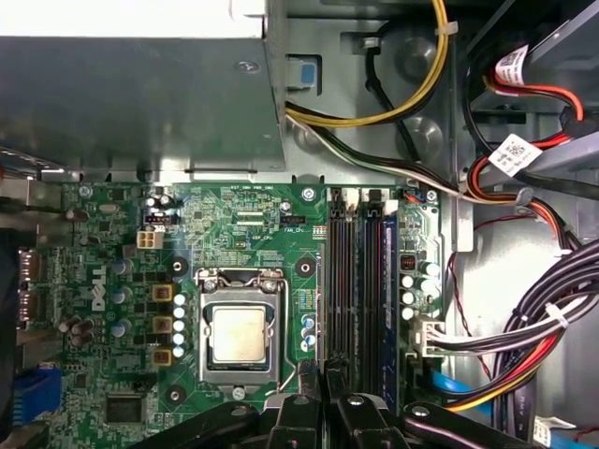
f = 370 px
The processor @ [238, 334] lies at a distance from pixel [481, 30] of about 0.225m.
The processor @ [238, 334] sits 0.211m from the camera.
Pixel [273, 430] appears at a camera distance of 0.086m.
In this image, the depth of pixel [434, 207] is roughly 0.221m.
